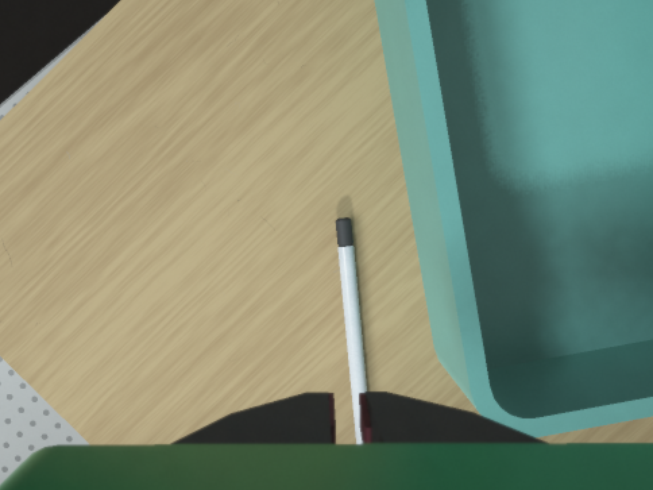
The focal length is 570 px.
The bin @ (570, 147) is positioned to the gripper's right.
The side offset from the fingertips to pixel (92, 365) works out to twelve centimetres left.
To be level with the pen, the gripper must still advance thirteen centimetres.
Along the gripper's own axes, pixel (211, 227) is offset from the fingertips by six centimetres left, three centimetres up and thirteen centimetres forward.
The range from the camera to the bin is twenty-seven centimetres.
